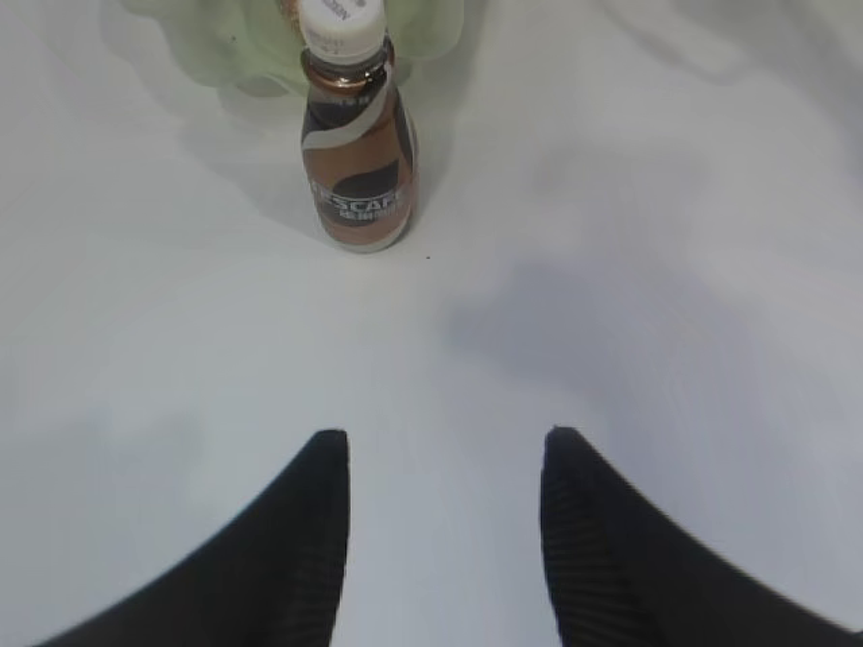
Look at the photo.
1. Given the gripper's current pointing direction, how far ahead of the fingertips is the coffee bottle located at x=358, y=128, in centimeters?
19.0 cm
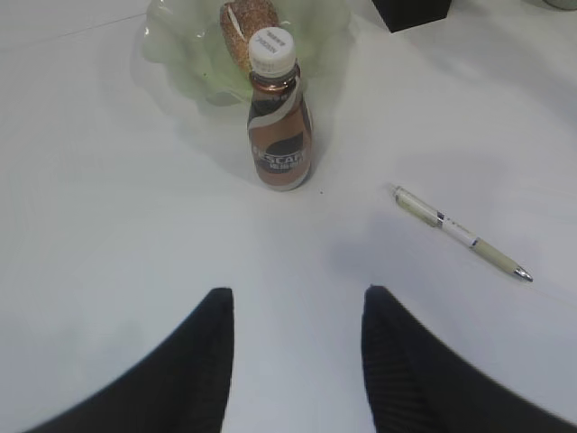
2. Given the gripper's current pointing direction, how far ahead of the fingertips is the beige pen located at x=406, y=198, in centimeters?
28.4 cm
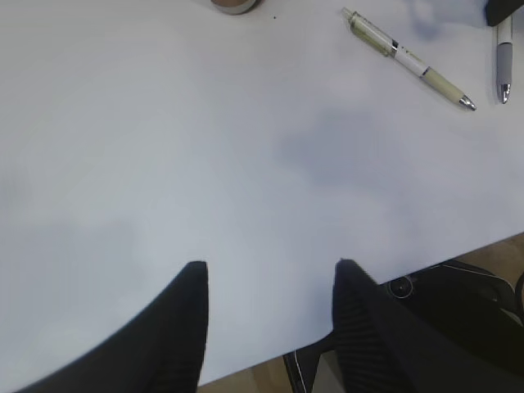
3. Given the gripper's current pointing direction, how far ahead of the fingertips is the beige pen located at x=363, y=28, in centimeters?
28.6 cm
